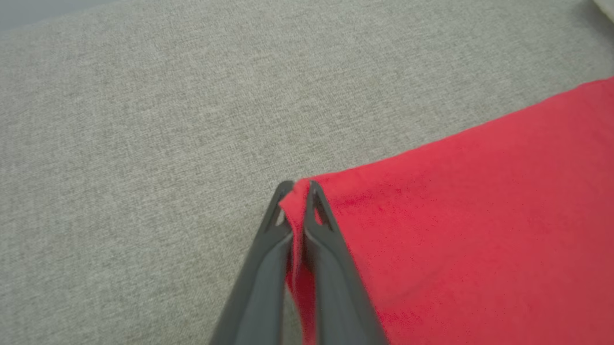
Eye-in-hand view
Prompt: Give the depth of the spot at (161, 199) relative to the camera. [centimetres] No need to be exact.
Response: Around 13 cm.

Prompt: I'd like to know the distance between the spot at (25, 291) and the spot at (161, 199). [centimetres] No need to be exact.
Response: Around 7 cm.

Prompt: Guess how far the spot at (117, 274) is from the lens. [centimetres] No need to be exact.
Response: Close to 11 cm.

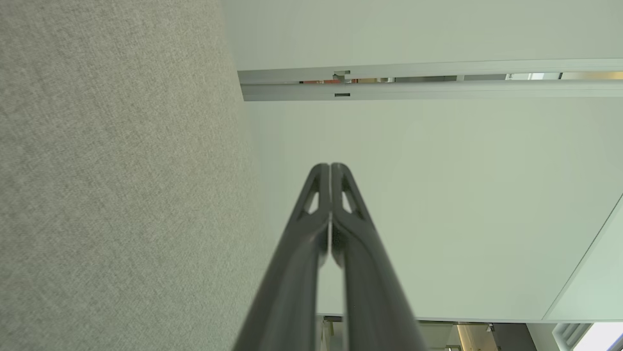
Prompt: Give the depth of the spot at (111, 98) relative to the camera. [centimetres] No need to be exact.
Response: Around 18 cm.

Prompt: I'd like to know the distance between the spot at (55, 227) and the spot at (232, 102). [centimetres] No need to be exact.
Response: Around 24 cm.

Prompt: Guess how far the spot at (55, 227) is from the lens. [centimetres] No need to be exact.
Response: Close to 15 cm.

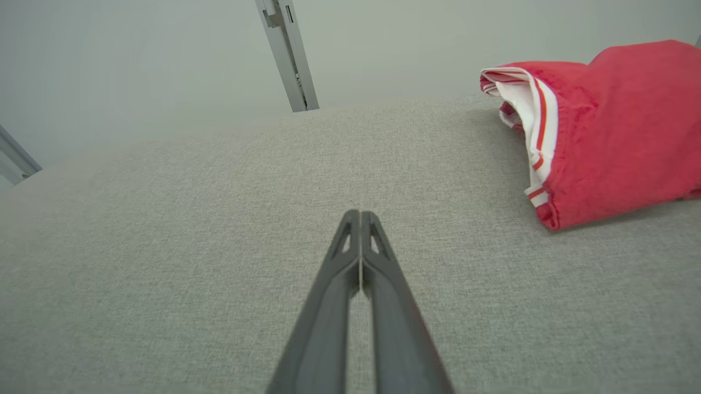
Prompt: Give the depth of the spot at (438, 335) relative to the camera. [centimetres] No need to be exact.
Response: Around 15 cm.

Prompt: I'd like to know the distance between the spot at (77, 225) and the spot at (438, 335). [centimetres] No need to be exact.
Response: Around 38 cm.

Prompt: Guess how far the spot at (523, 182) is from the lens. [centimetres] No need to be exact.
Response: Close to 22 cm.

